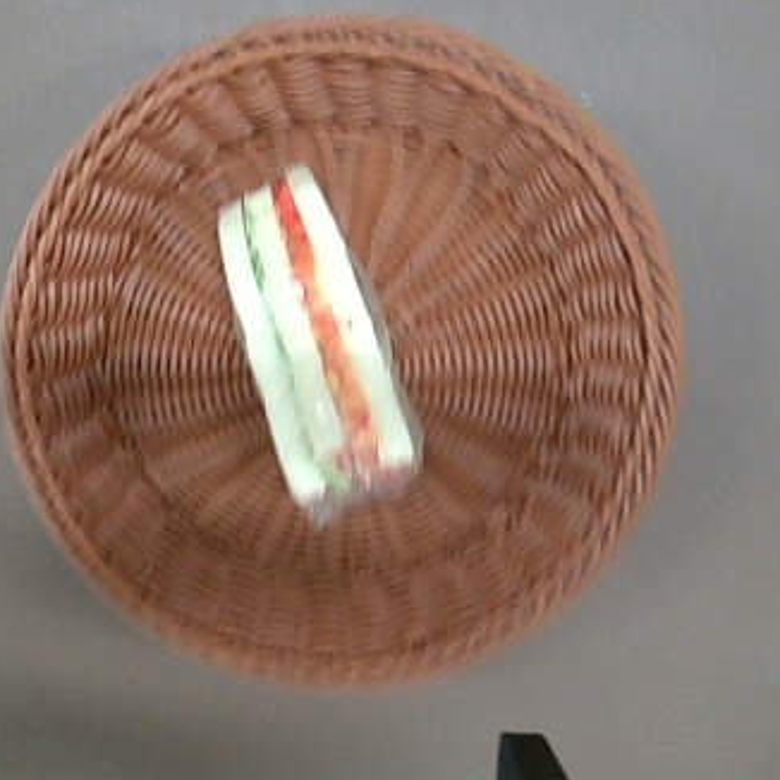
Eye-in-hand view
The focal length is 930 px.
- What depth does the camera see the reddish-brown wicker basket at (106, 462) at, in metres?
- 0.445 metres
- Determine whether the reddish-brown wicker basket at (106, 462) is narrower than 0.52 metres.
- yep
